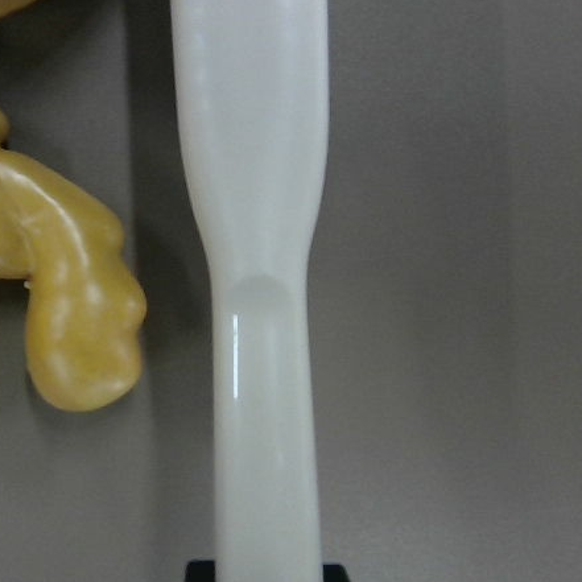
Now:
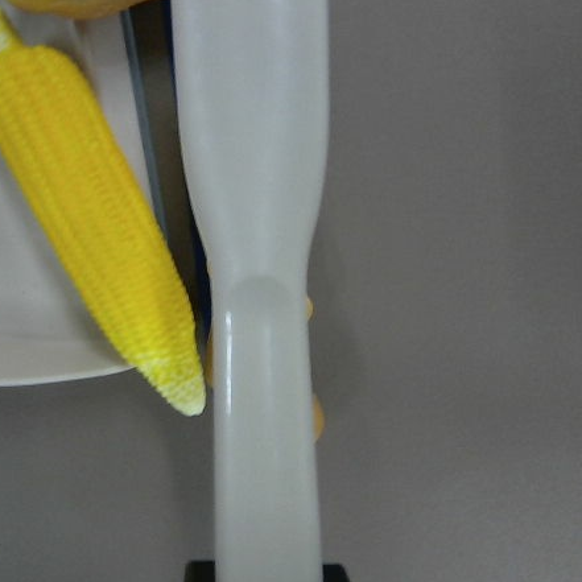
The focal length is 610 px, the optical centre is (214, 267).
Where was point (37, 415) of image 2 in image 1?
out of view
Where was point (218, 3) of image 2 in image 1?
moved
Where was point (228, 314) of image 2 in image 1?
moved
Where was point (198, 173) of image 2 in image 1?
moved
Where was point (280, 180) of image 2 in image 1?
moved
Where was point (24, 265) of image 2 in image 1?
out of view
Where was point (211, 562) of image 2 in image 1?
on the gripper
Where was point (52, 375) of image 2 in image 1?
out of view
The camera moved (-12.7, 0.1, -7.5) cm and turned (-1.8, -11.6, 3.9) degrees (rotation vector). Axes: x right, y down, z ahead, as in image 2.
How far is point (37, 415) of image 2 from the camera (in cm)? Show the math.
Same point in image 1: out of view, so can't triangulate
Estimated depth ~ 33.6 cm
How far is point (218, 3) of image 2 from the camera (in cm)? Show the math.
Same point in image 1: it moved, so can't triangulate
Estimated depth ~ 14.1 cm
